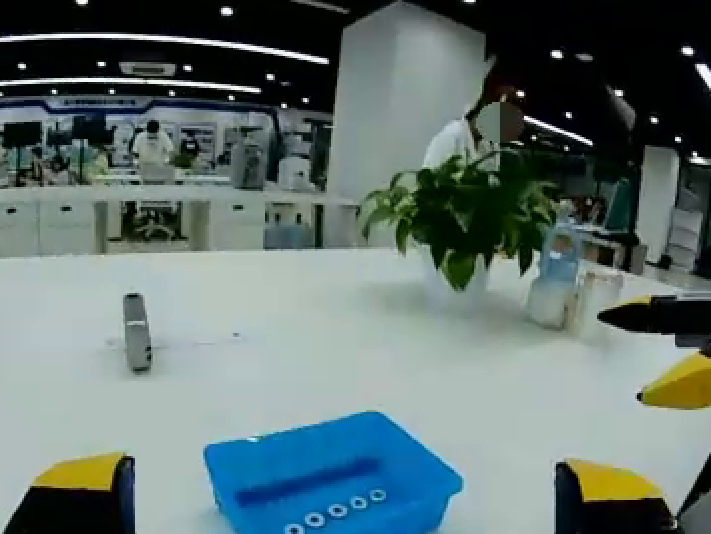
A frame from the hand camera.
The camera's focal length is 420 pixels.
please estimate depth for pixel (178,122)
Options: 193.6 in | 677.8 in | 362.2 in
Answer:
193.6 in
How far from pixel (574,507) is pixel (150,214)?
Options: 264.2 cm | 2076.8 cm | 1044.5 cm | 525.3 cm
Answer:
525.3 cm
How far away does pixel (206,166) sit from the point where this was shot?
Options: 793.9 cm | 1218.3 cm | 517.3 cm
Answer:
517.3 cm
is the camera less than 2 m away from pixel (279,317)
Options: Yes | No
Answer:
Yes
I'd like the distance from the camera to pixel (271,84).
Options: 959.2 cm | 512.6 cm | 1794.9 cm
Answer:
512.6 cm
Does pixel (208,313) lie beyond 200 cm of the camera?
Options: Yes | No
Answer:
No
